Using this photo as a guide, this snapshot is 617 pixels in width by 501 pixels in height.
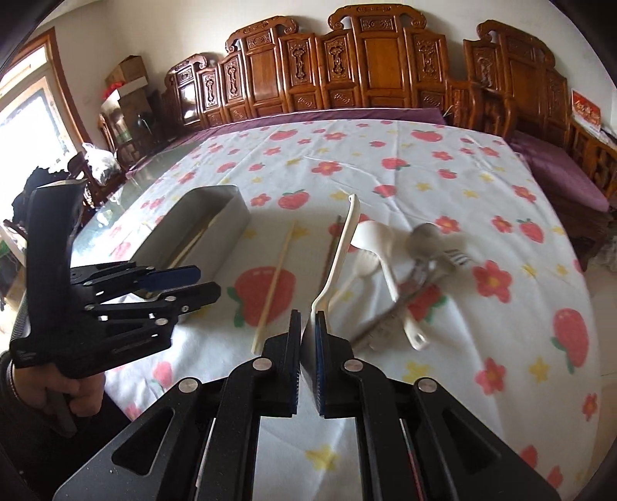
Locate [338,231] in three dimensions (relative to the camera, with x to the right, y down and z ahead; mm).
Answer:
(40, -36, 299)

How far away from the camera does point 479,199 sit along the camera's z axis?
29.1 cm

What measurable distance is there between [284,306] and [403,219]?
0.187 m

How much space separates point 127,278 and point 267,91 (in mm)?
1456

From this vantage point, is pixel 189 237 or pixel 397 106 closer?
pixel 189 237

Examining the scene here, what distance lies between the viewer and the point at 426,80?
822mm

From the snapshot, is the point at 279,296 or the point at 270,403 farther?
the point at 279,296

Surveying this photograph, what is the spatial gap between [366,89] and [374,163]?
3.106 feet

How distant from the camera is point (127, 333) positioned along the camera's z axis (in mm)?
98

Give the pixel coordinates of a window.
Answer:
(34, 116)

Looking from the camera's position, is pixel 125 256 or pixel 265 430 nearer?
pixel 265 430

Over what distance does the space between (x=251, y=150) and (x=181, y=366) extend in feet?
1.745

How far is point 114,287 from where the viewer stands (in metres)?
0.149

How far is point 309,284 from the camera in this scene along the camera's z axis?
25.5 centimetres

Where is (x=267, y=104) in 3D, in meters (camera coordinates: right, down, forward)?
(-0.245, -0.961, 1.224)

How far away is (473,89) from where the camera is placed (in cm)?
43.5

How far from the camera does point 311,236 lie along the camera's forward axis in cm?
30.3

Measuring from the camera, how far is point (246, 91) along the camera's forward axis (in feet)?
3.963
